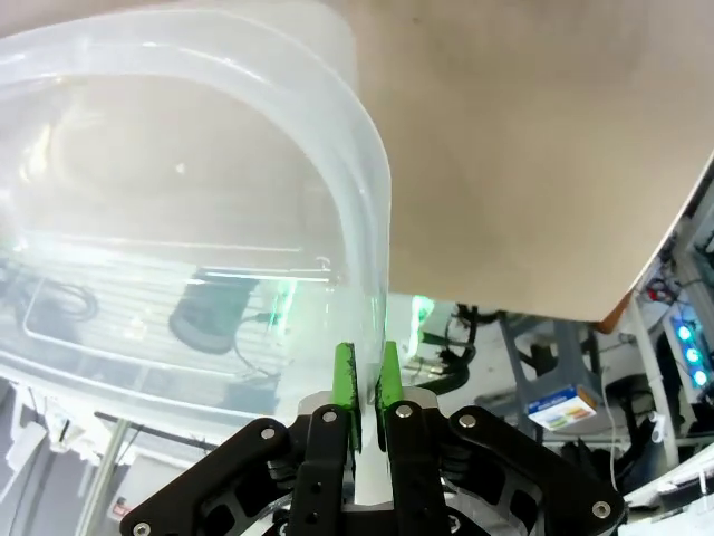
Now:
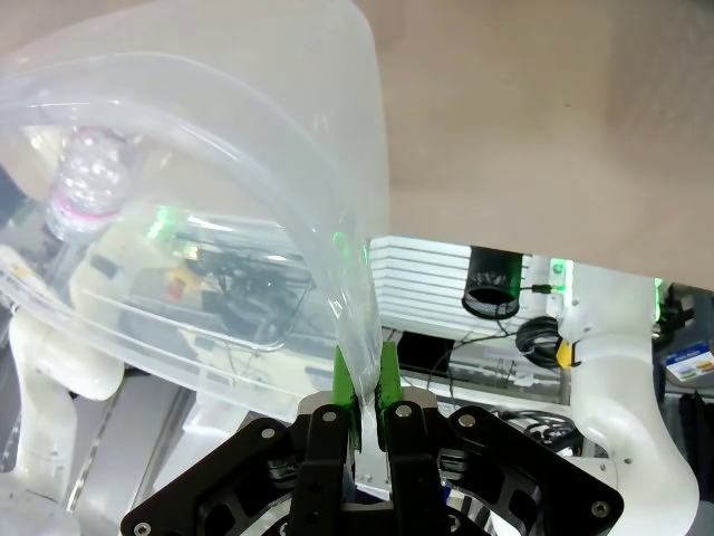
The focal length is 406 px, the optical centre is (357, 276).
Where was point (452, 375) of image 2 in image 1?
hidden
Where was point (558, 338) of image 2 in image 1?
hidden
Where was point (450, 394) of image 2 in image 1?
hidden
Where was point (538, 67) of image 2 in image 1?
[65, 14]
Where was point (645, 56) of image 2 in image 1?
out of view
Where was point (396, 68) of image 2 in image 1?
out of view
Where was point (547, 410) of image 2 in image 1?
hidden
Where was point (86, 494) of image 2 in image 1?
out of view
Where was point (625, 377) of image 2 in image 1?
hidden
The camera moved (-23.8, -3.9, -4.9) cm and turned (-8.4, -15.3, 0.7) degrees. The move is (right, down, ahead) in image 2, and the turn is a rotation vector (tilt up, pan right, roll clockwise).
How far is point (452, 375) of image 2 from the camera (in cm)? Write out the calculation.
Match in image 1: hidden, so can't triangulate
Depth: about 88.0 cm
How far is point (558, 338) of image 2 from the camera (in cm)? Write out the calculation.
Match in image 1: hidden, so can't triangulate
Depth: about 68.7 cm
